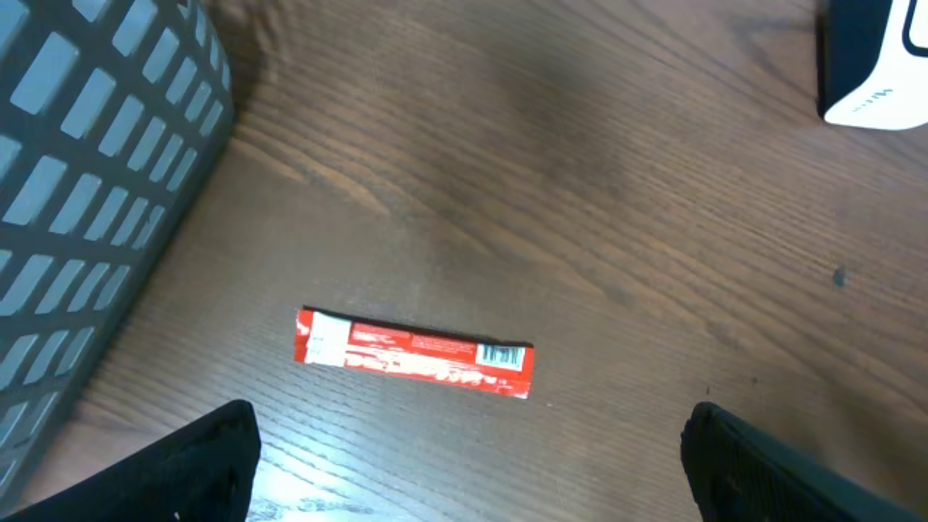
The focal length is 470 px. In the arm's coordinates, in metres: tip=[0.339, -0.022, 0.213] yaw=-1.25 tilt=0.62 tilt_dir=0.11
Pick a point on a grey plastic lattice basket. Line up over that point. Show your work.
Grey plastic lattice basket: pixel (118, 100)
Where the gripper would land: (416, 362)
Offset right in the picture ≈ -0.132 m
Offset up in the picture ≈ 0.114 m
Picture right, in the arm's axes = (cos(yaw), sin(yaw)) = (cos(-1.25), sin(-1.25)) = (0.315, -0.949)
Picture up, in the arm's axes = (-sin(yaw), cos(yaw)) = (0.949, 0.315)
Move = offset right · picture right + offset up · picture up = -0.132 · (0.315, -0.949) + 0.114 · (0.949, 0.315) = (0.067, 0.161) m
New position = tip + move = (0.339, -0.022) + (0.067, 0.161) = (0.406, 0.139) m
Length of the move = √(0.067² + 0.161²) = 0.174 m
Lined up before moving (within 0.02 m)? 0.174 ≥ 0.02, so no
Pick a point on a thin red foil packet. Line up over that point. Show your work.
Thin red foil packet: pixel (345, 341)
Where the gripper would land: (416, 362)
Offset right in the picture ≈ -0.047 m
Offset up in the picture ≈ 0.015 m
Picture right, in the arm's axes = (cos(yaw), sin(yaw)) = (cos(-1.25), sin(-1.25)) = (0.315, -0.949)
Picture up, in the arm's axes = (-sin(yaw), cos(yaw)) = (0.949, 0.315)
Move = offset right · picture right + offset up · picture up = -0.047 · (0.315, -0.949) + 0.015 · (0.949, 0.315) = (-0.001, 0.049) m
New position = tip + move = (0.339, -0.022) + (-0.001, 0.049) = (0.338, 0.027) m
Length of the move = √((-0.001)² + 0.049²) = 0.049 m
Lined up before moving (within 0.02 m)? 0.049 ≥ 0.02, so no
